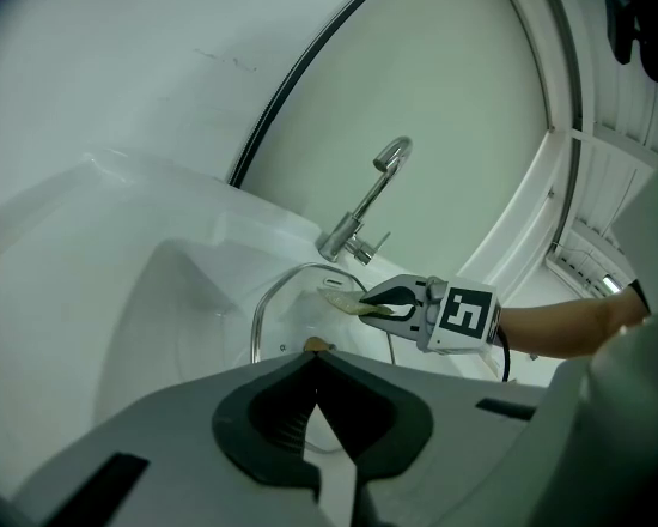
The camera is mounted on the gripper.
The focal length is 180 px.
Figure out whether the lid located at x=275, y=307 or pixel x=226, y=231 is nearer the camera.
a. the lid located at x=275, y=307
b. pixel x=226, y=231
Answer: b
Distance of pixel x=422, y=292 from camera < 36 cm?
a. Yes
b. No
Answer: a
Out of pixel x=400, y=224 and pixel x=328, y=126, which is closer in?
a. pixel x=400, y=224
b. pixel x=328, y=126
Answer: b
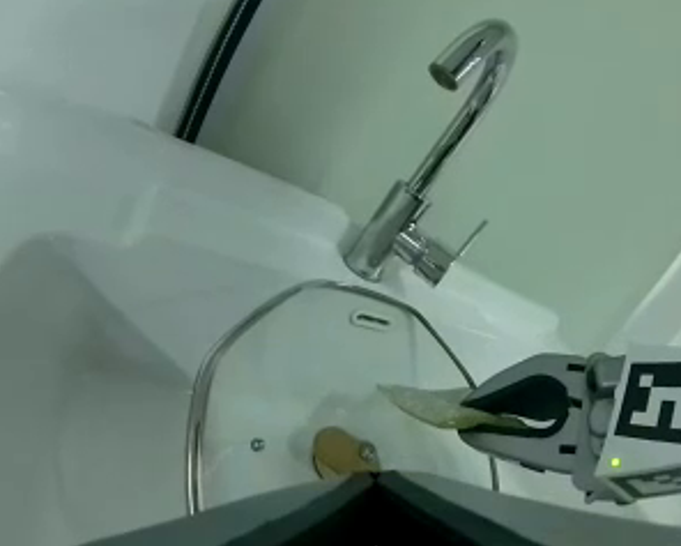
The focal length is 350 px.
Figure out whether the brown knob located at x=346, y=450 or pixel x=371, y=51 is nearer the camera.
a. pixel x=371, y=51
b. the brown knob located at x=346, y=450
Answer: b
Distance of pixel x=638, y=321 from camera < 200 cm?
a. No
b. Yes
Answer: b
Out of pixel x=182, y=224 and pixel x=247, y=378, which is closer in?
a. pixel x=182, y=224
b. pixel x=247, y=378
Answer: a
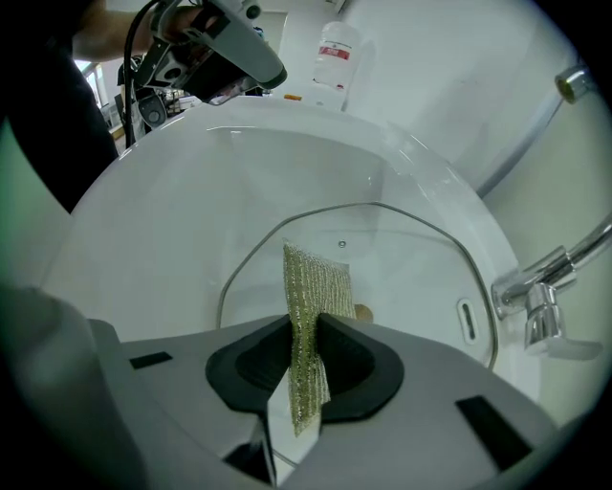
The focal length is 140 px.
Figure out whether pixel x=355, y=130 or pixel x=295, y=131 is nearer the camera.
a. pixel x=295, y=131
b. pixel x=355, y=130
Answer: a
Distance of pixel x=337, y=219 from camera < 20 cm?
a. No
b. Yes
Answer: a
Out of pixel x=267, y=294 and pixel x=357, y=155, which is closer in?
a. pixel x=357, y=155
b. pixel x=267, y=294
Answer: b
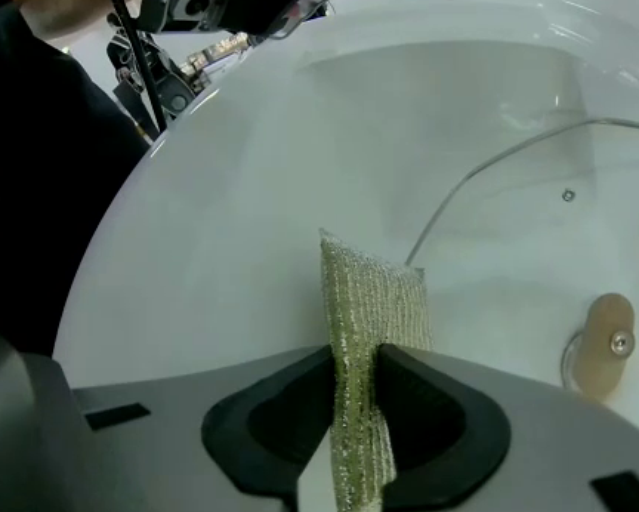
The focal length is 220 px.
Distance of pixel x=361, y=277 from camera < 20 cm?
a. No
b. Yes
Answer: b
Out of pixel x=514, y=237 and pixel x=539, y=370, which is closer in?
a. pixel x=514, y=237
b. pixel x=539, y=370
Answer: b
